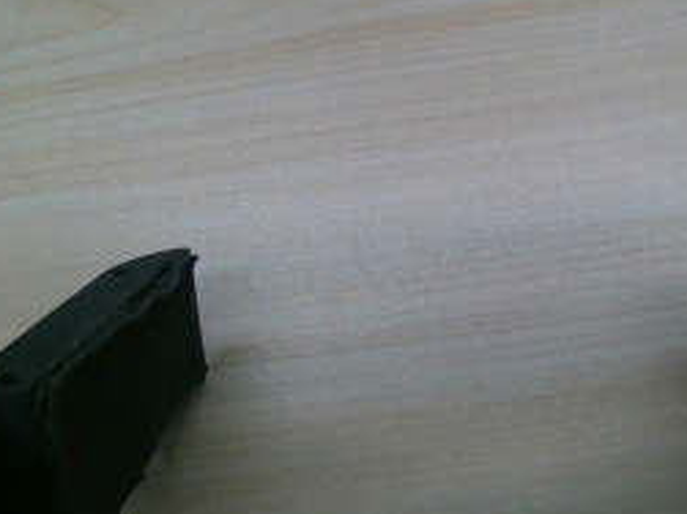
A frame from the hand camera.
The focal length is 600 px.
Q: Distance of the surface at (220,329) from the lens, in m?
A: 0.108 meters
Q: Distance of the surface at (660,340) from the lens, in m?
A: 0.097 meters
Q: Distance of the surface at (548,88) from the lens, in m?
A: 0.123 meters
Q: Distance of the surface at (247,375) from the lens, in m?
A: 0.104 meters
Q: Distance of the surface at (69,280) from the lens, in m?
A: 0.116 meters
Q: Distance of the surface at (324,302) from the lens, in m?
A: 0.108 meters
